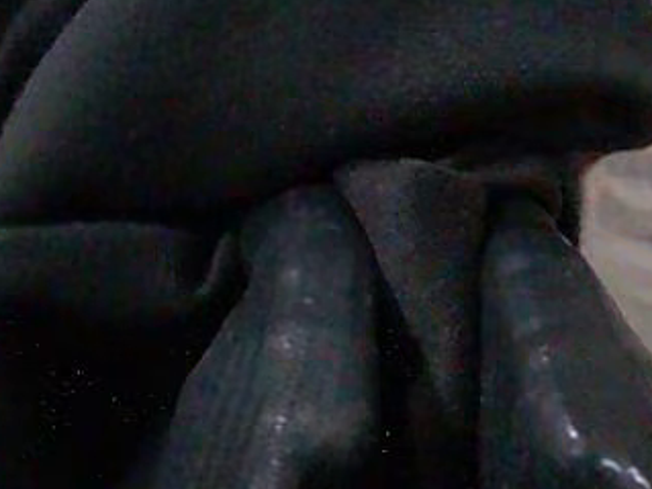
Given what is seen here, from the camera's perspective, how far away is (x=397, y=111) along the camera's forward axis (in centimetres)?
8.4

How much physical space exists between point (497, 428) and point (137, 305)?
41 millimetres

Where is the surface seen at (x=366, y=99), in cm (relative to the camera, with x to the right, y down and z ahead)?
(0.4, -1.5, 8.5)

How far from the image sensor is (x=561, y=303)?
68mm

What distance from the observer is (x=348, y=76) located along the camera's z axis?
0.280ft

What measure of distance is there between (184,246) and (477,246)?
31 millimetres

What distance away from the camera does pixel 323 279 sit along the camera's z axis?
0.070 m

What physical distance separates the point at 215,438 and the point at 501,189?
1.58 inches

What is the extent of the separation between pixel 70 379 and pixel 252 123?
34mm

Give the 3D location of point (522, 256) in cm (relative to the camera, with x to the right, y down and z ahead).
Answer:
(1.8, 0.1, 7.5)

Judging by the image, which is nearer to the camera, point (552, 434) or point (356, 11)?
point (552, 434)

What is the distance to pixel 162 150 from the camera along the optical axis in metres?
0.088

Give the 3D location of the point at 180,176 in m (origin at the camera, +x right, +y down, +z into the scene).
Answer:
(-0.015, -0.007, 0.089)

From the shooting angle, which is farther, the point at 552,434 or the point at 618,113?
the point at 618,113

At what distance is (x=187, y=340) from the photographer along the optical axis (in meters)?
0.087

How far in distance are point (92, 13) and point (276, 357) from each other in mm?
48

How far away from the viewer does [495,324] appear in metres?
0.070

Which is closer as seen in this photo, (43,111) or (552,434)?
(552,434)

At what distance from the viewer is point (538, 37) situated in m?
0.085

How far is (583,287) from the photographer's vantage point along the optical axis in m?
0.072
